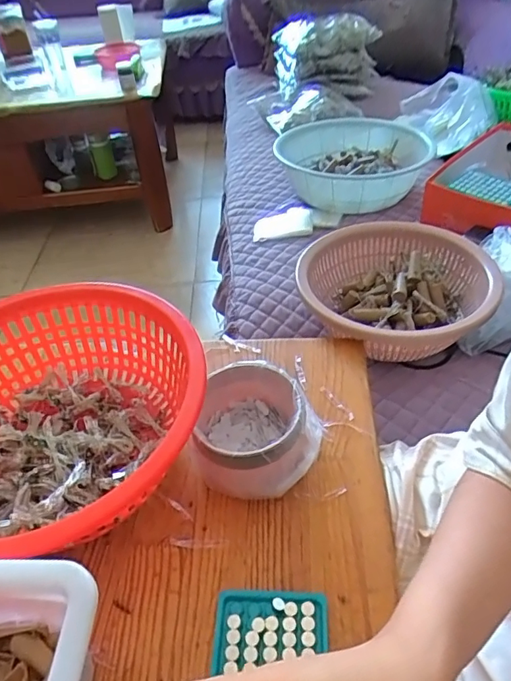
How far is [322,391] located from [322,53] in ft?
3.424

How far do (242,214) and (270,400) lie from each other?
619 millimetres

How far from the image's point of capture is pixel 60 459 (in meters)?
0.511

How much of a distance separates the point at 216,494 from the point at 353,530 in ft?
0.468

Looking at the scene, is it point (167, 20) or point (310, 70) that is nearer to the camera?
point (310, 70)

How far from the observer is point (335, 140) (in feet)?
3.614

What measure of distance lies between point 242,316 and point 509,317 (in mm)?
417

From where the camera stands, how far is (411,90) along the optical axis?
144.9cm

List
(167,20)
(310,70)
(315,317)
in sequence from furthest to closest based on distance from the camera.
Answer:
1. (167,20)
2. (310,70)
3. (315,317)

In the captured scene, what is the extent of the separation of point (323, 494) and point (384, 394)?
0.818ft

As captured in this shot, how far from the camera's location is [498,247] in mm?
742

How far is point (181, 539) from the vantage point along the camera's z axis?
0.489 meters

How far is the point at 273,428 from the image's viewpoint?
21.43 inches

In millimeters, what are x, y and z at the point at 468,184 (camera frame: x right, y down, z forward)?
(380, -278, 886)

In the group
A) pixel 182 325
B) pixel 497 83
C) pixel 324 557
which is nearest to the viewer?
pixel 324 557

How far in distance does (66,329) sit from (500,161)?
2.942ft

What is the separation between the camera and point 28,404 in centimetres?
58.8

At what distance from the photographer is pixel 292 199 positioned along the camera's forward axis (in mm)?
1057

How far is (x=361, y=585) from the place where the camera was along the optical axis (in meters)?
0.446

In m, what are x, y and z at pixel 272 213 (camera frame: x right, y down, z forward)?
(0.035, -0.264, 1.033)

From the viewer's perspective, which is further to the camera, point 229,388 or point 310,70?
point 310,70

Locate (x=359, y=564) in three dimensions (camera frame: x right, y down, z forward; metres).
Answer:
(0.097, 0.207, 0.460)

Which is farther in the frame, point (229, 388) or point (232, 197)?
point (232, 197)
